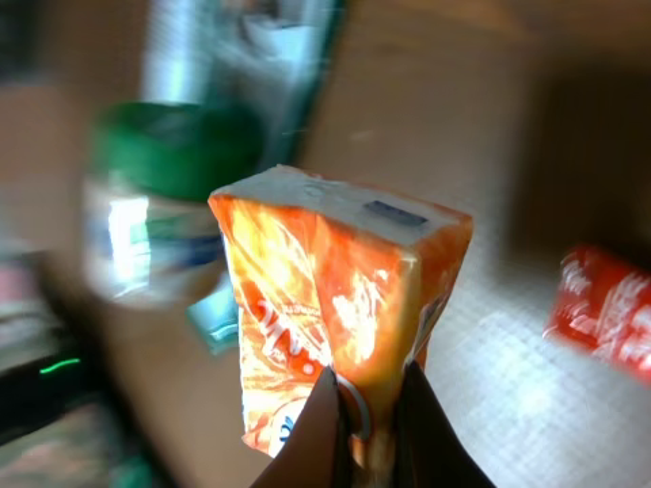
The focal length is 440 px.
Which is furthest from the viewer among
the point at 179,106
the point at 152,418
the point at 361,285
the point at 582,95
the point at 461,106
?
the point at 152,418

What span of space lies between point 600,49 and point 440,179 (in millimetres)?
65

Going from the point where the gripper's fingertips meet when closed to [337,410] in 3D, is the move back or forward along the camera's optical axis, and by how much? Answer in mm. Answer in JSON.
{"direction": "back", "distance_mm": 22}

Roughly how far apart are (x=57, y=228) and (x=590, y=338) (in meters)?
0.54

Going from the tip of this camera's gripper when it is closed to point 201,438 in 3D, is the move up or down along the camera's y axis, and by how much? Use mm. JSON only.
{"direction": "down", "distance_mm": 112}

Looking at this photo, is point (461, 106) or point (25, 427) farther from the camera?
point (25, 427)

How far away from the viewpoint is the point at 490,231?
0.15 metres

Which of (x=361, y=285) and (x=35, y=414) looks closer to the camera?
(x=361, y=285)

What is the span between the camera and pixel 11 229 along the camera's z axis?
2.208 feet

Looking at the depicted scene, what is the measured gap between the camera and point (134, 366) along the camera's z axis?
0.41 meters

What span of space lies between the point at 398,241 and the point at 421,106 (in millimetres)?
108

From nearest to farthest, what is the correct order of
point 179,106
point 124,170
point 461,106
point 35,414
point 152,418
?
point 461,106, point 124,170, point 179,106, point 152,418, point 35,414

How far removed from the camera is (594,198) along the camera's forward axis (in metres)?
0.13

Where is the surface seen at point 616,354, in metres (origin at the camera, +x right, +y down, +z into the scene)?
(0.085, 0.032, 0.120)

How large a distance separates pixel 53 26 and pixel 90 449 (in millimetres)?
394

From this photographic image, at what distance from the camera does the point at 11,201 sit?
0.65m

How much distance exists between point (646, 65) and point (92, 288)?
483 mm

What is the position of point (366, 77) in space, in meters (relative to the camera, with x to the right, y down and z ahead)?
(0.017, -0.068, 0.180)

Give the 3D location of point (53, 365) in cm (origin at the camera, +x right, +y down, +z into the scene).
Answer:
(-26.7, 12.0, 45.7)

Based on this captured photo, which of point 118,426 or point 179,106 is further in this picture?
point 118,426

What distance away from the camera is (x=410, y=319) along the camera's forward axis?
7.5 cm

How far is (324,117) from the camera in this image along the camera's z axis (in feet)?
0.66

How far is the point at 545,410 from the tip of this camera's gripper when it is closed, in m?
0.09

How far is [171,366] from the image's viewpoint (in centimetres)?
35.7

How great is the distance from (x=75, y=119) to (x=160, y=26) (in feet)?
0.68

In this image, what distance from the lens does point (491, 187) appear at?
14.9 centimetres

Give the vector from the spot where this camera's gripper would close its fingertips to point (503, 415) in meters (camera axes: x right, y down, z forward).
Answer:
(0.058, 0.029, 0.063)
